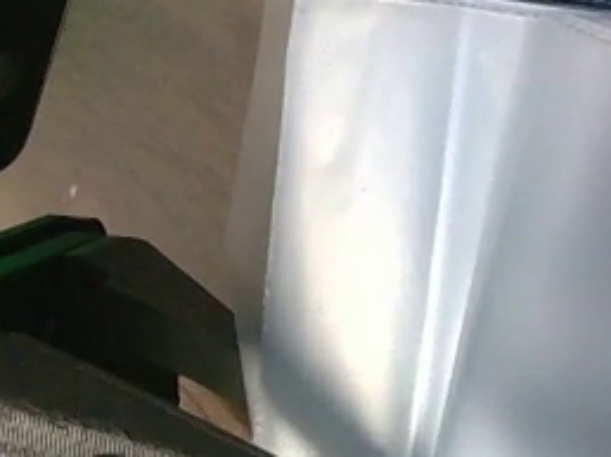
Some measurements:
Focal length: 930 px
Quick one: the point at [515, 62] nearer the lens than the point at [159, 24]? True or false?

true

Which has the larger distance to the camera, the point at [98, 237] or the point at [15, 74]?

point at [98, 237]

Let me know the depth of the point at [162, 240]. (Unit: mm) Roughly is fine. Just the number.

274

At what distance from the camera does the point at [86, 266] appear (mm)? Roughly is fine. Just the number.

189

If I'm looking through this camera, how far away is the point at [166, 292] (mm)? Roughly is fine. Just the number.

187

